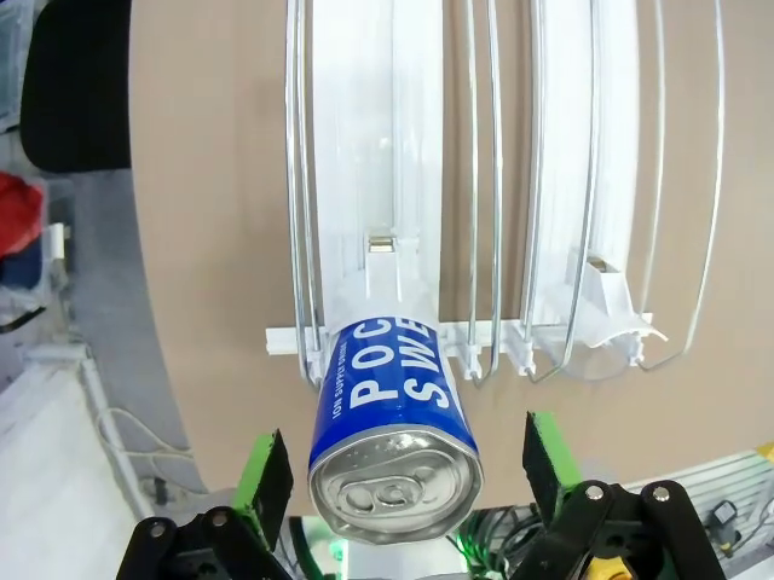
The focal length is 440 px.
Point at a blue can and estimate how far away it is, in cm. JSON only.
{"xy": [387, 423], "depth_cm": 11.4}
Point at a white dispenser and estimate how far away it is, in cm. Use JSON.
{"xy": [364, 181], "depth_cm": 21.5}
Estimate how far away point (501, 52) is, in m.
0.198
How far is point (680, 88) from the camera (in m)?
0.207
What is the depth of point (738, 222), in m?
0.240
